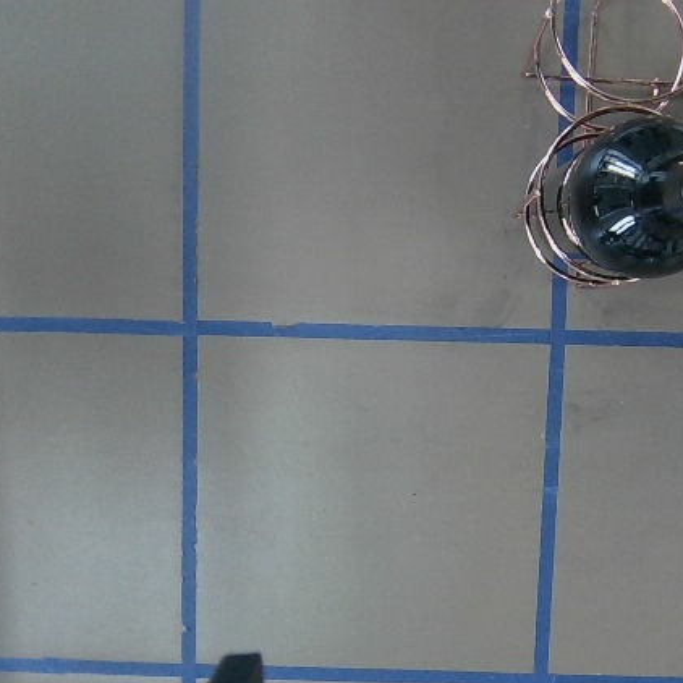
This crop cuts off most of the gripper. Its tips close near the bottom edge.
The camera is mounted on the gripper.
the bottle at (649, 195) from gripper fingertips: 211 mm.
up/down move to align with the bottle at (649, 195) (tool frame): 123 mm up.
